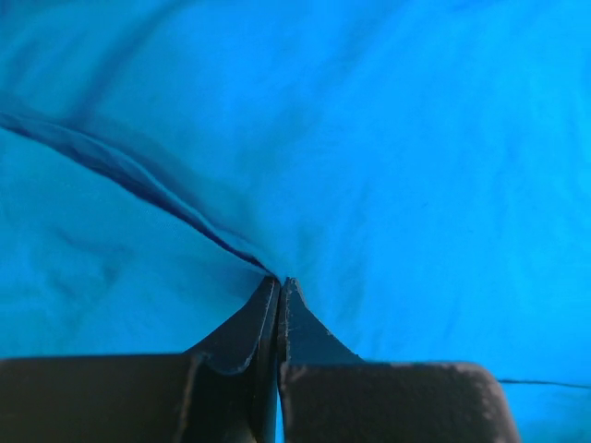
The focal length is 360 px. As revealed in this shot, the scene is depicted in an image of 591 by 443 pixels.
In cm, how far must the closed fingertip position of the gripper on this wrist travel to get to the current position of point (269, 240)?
3.9

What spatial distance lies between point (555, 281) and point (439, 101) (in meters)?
0.157

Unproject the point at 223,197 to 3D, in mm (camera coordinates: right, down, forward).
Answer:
(-37, -13, 170)

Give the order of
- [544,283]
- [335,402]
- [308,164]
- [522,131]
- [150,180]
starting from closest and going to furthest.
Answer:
[335,402] → [150,180] → [308,164] → [522,131] → [544,283]

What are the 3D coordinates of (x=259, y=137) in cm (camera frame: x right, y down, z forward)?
(-1.9, -4.0, 16.7)

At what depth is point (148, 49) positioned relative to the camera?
14.4 cm

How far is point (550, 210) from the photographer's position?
0.225 metres

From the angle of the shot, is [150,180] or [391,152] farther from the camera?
[391,152]

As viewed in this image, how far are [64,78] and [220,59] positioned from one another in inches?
2.39

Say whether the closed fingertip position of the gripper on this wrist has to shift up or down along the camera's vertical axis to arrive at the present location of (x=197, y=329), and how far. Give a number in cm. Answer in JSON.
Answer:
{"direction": "down", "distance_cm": 2.9}

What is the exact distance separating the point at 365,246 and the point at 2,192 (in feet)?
0.549

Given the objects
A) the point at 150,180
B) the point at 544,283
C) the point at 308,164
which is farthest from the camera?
the point at 544,283

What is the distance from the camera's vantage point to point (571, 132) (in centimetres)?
21.2

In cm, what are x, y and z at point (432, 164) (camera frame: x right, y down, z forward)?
(7.1, -3.2, 19.4)

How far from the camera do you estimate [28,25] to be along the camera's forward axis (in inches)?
5.11

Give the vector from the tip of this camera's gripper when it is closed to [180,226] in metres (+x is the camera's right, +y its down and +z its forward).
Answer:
(-0.047, -0.023, 0.015)

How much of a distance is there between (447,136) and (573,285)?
15.6 cm

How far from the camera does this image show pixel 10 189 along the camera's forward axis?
0.145 meters

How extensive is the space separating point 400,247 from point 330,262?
0.138 ft

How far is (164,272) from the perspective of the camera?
0.169 m

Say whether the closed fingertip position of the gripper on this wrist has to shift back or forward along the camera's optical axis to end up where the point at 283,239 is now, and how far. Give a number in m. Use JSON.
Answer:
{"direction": "forward", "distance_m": 0.036}

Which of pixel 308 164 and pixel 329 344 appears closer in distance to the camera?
pixel 329 344

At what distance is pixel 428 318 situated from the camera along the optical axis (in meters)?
0.224

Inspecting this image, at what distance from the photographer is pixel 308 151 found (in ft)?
0.573

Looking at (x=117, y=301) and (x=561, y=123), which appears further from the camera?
(x=561, y=123)

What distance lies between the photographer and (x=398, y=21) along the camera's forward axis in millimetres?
167

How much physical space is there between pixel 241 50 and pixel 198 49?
18mm
